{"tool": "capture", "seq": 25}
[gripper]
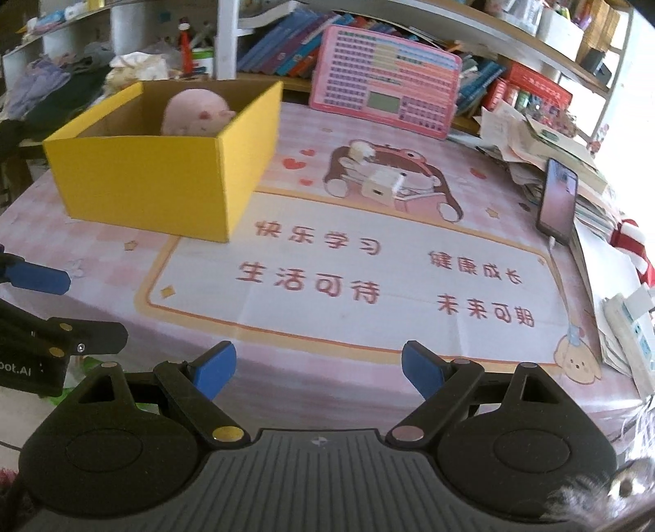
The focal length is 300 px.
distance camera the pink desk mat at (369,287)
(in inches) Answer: 11.4
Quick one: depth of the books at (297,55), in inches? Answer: 23.6
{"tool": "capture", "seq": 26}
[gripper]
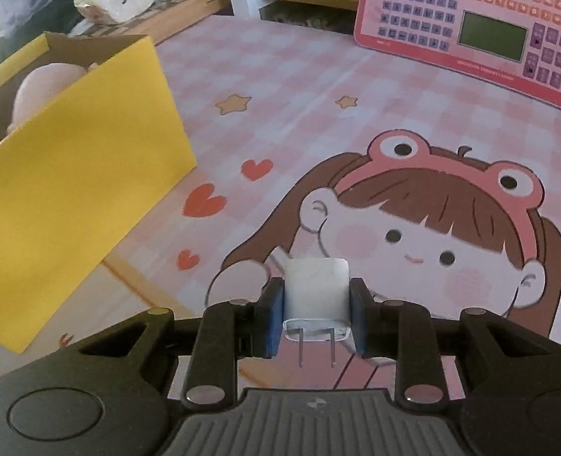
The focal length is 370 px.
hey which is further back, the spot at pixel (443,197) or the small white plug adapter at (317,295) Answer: spot at pixel (443,197)
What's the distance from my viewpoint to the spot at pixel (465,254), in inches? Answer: 8.1
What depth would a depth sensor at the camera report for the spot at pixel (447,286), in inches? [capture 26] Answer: 7.8
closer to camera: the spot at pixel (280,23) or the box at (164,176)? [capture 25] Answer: box at (164,176)
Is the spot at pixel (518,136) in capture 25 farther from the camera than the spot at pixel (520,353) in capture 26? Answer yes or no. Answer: yes
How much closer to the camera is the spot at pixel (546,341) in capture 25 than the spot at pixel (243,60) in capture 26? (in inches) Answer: 5.1
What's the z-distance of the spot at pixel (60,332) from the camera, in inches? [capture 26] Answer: 8.6
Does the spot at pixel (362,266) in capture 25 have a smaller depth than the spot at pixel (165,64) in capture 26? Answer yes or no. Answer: yes
